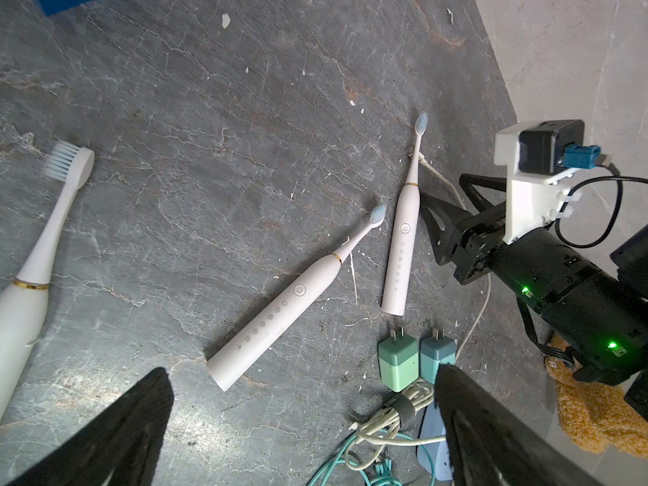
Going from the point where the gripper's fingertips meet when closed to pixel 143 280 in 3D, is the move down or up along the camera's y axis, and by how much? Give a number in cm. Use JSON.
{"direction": "up", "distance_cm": 2.3}

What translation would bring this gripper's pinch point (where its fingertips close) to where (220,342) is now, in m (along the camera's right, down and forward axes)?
(-0.077, 0.027, 0.117)

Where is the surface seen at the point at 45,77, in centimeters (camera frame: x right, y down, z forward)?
(-16.1, -9.0, 14.2)

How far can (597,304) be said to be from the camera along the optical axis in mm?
222

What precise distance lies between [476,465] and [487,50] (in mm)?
502

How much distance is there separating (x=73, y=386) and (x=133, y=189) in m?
0.122

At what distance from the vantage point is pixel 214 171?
7.90 inches

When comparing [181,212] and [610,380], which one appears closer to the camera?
[181,212]

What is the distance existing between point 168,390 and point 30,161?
15.5cm

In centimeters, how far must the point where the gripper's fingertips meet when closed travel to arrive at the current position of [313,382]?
19.2

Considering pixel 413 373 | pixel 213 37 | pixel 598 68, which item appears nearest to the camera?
pixel 213 37

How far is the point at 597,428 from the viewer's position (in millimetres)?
513

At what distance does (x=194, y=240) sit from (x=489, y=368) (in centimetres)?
50.9

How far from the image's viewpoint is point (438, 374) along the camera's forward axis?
0.099 meters

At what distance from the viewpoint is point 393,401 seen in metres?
0.328

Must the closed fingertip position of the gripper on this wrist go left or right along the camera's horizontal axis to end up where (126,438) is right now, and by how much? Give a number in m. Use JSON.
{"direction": "left", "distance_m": 0.041}

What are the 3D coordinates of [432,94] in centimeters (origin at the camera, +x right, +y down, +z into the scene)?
(13.3, -17.3, 34.2)

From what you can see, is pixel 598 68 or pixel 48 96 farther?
pixel 598 68

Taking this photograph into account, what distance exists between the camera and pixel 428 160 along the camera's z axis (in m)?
0.348

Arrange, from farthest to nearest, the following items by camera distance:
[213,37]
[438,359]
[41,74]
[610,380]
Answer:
[438,359] > [610,380] > [213,37] > [41,74]

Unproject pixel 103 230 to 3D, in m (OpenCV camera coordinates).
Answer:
(-0.142, -0.008, 0.164)

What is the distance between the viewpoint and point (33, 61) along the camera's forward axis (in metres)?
0.139

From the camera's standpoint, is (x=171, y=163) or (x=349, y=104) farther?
(x=349, y=104)

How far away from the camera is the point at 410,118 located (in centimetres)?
32.3

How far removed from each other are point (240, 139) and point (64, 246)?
0.438 feet

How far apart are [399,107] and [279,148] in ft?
0.535

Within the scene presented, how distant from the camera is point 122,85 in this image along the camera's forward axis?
163 millimetres
